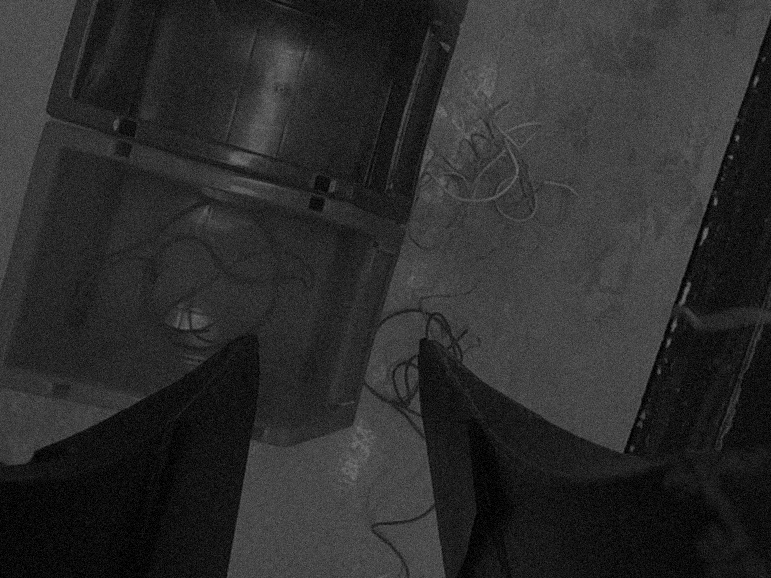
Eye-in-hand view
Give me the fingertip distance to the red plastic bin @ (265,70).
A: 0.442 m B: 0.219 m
B
